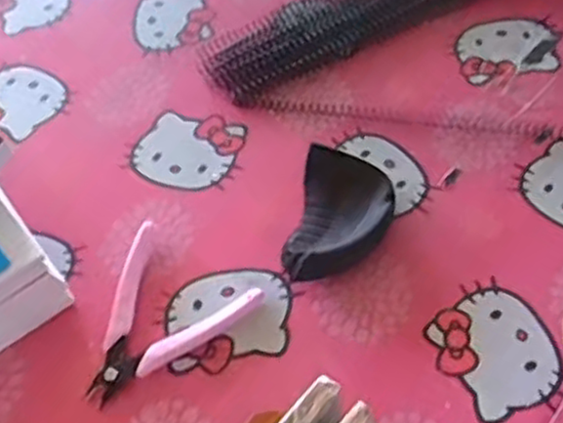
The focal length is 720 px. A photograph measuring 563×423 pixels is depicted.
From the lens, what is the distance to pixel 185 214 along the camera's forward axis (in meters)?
0.530

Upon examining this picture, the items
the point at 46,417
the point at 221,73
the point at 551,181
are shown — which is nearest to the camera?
the point at 46,417

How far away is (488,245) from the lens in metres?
0.492

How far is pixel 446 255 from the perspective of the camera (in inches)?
19.30

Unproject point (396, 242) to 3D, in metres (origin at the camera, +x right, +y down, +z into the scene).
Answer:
(0.080, 0.022, 0.500)

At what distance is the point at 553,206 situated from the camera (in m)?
0.508

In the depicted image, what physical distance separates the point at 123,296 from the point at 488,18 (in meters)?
0.377

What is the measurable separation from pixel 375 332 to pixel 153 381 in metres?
0.144

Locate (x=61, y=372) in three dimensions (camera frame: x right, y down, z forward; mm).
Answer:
(-139, 102, 470)

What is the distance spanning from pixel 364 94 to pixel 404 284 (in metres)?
0.165

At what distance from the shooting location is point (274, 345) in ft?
1.537

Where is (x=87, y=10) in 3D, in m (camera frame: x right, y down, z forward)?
(-0.176, -0.183, 0.665)

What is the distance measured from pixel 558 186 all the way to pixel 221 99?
0.874 feet

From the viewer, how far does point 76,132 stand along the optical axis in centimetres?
58.0

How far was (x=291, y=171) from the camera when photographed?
54.7 centimetres

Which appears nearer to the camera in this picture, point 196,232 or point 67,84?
point 196,232

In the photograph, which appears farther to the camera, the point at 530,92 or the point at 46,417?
the point at 530,92

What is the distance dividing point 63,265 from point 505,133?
0.338 meters

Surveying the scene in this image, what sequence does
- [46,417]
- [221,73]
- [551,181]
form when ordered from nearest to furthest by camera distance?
[46,417] → [551,181] → [221,73]

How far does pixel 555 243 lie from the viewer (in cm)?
48.6

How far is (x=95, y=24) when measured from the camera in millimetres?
653

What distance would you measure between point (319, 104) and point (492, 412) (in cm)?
26.5

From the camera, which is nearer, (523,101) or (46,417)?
(46,417)
